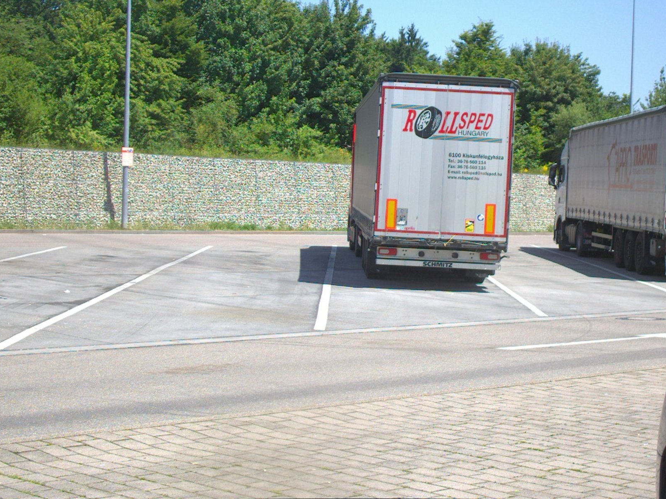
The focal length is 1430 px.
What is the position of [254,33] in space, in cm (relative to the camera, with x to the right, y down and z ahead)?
(-314, -860, 5713)

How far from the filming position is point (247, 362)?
1468cm

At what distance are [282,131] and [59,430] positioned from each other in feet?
155

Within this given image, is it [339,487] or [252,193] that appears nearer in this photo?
[339,487]

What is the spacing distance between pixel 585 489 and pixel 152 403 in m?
4.68

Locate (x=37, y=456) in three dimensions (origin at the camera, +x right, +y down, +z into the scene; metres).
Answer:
(-1.63, 1.13, 7.87)

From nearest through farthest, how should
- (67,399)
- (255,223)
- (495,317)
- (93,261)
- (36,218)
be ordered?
(67,399)
(495,317)
(93,261)
(36,218)
(255,223)

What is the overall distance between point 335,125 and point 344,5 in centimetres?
729

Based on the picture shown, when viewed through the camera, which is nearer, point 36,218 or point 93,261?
point 93,261

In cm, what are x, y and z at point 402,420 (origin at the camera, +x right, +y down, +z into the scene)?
(47, 115, 965)

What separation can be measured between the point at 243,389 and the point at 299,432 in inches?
120

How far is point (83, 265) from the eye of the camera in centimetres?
2950

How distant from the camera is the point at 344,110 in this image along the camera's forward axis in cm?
5956

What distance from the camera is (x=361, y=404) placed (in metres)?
11.2

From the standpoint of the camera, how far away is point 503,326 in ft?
66.9

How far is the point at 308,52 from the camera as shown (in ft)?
193

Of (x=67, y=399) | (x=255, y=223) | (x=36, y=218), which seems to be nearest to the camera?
(x=67, y=399)

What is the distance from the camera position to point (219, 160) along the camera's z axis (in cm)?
5168

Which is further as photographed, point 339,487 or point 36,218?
point 36,218

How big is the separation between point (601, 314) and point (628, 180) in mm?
15142

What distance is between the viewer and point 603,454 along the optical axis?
8.63 metres

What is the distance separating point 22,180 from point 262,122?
13525 millimetres

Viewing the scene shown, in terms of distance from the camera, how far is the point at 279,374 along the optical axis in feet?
44.3
